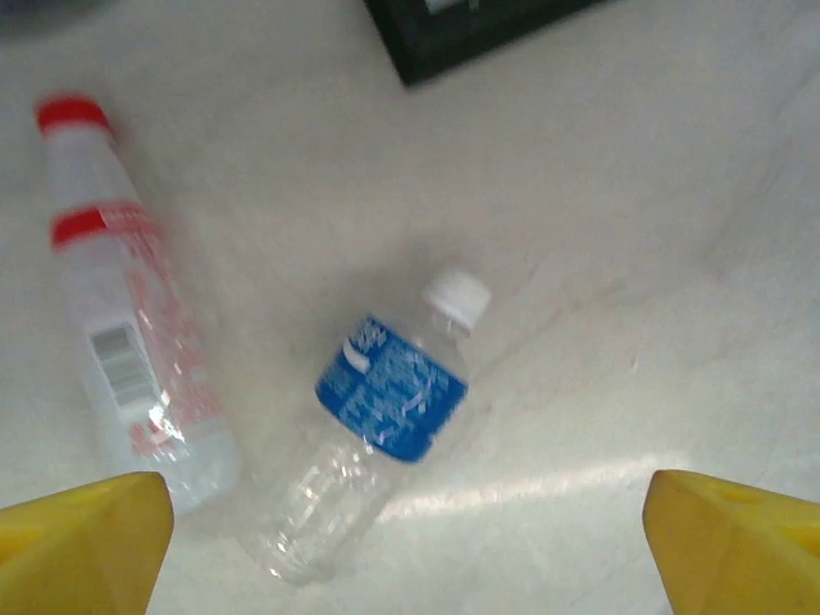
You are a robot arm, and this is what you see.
For someone opposite the camera, to bring the red-label bottle at (128,346) closer to the blue-label bottle at (385,410), should I say move it to your right or left?
Left.
Suppose the blue-label bottle at (385,410) leans over sideways onto the red-label bottle at (128,346). Which side of the blue-label bottle at (385,410) should be propped, left or right, camera's view?
Left.
